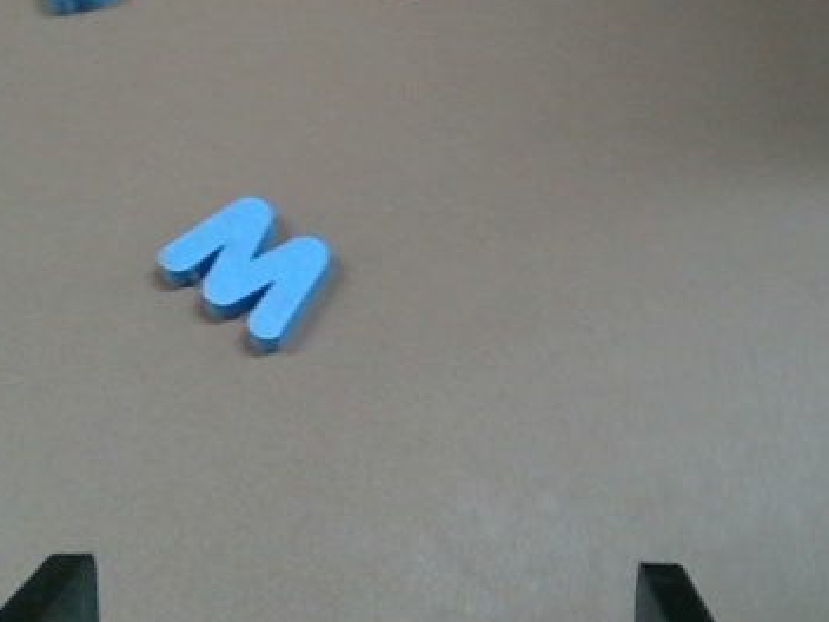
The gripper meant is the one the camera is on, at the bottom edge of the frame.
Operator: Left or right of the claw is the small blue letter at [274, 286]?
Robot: Hmm, left.
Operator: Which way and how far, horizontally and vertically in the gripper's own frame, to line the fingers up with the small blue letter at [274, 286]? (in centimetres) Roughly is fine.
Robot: Move the gripper 3 centimetres to the left and 5 centimetres up.
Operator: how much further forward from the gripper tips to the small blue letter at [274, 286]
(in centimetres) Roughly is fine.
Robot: 7 centimetres.
